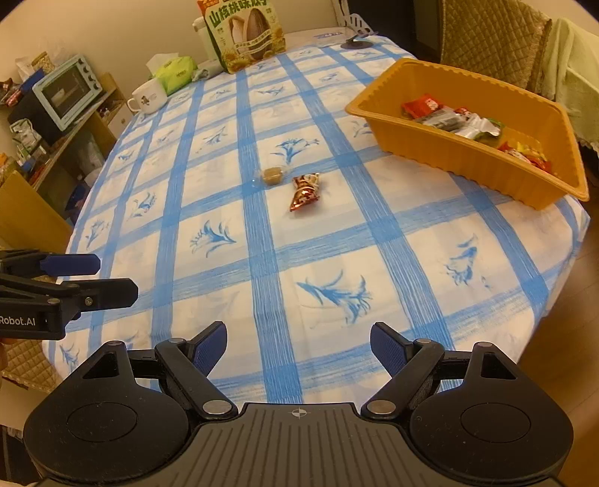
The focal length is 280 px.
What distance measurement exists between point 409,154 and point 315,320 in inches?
8.49

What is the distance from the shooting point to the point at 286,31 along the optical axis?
3.435 feet

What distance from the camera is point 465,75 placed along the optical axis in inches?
11.44

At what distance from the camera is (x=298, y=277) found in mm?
253

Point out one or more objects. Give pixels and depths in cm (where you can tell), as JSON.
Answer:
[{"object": "white mug", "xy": [148, 97], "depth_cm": 58.9}, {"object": "red wrapped snack", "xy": [305, 188], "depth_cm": 28.7}, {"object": "toaster oven", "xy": [65, 89]}, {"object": "orange basket", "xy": [460, 157], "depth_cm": 24.2}, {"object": "large sunflower-seed bag", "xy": [245, 33], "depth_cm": 55.2}]

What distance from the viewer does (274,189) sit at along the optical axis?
322 mm

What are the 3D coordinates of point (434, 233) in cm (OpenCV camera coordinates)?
(12.9, -2.4, 24.3)

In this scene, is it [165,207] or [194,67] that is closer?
[165,207]

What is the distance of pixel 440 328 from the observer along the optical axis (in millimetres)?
198

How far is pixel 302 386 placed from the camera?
201 millimetres

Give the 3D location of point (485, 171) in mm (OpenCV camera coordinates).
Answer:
(194, -91, 234)

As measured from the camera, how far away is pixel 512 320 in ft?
0.60

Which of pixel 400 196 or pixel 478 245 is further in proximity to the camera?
pixel 400 196

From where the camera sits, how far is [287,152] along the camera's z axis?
1.167ft

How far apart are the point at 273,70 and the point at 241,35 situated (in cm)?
16.3

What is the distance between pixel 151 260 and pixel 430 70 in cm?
47.9

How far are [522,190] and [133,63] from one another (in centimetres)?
168.1

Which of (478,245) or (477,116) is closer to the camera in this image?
(478,245)
